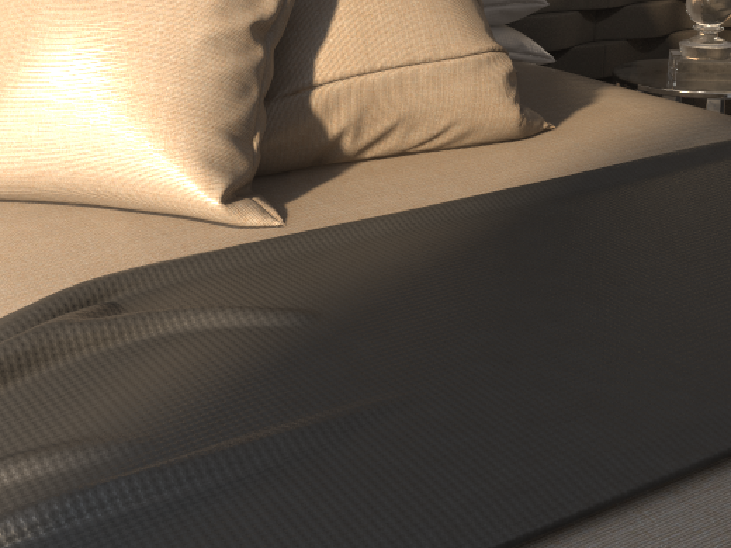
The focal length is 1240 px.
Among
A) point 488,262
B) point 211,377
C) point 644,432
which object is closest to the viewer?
point 644,432

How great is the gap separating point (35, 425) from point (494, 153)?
40.2 inches

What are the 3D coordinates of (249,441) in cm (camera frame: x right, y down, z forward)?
(-10, 14, 104)

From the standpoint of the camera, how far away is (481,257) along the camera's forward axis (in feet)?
4.74

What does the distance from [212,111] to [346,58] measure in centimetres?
29

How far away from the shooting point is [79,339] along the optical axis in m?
1.21

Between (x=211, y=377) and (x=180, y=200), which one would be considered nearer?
(x=211, y=377)

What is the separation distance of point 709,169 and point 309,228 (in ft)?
2.00

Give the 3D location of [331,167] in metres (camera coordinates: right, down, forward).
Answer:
(-0.05, -0.16, 1.87)

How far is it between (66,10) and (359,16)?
432 mm

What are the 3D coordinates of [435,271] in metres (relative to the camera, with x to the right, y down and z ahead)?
(0.08, 0.00, 1.40)

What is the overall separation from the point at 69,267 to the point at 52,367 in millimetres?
299

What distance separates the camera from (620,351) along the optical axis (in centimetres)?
122

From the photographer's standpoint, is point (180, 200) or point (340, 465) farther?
point (180, 200)

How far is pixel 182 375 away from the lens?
1169 mm

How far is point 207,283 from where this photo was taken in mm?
1366

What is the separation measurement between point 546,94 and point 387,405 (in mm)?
1339

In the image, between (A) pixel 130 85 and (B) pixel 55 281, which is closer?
(B) pixel 55 281

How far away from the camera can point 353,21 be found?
5.96 ft

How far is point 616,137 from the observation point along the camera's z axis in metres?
2.04

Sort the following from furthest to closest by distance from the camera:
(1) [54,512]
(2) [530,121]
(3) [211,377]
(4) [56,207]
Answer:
(2) [530,121]
(4) [56,207]
(3) [211,377]
(1) [54,512]

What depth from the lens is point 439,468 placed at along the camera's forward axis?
1021 millimetres

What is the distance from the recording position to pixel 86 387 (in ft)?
3.81
